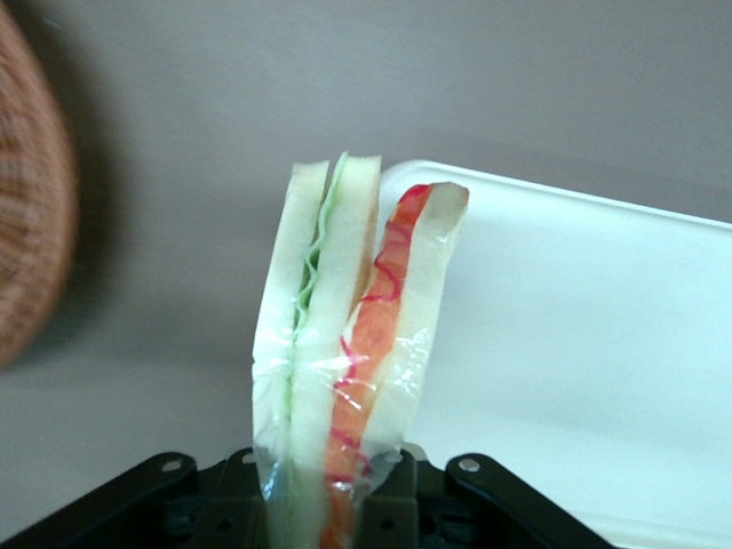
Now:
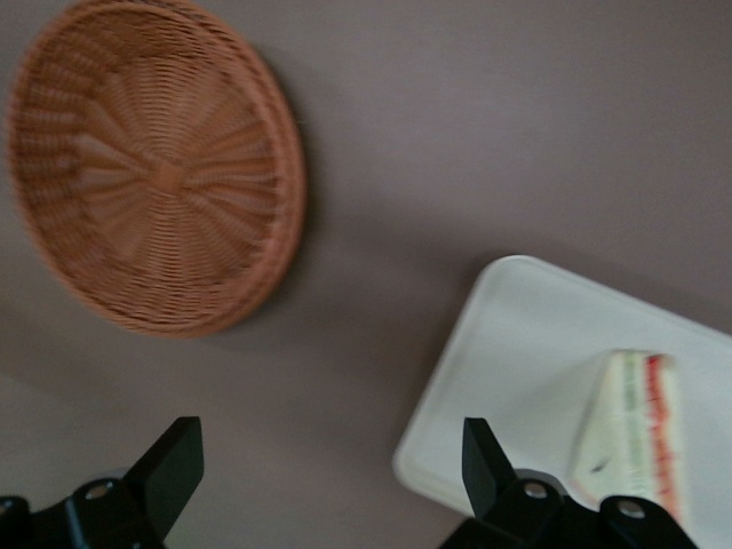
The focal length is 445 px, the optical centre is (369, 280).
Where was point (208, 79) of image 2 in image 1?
out of view
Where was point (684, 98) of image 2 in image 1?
out of view
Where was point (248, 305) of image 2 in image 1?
[36, 317]
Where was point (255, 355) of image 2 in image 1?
[95, 384]
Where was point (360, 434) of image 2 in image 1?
hidden
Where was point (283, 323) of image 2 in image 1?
[119, 331]
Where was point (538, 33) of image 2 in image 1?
out of view
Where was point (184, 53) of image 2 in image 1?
out of view
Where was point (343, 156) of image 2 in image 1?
[134, 66]
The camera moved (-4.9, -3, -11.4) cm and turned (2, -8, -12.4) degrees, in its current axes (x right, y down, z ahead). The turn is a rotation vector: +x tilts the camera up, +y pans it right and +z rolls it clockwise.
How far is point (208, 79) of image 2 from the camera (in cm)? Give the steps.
Match in image 1: out of view, so can't triangulate
Estimated depth ≈ 39.2 cm
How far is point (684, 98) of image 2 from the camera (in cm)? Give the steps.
Match in image 1: out of view, so can't triangulate
Estimated depth ≈ 33.8 cm
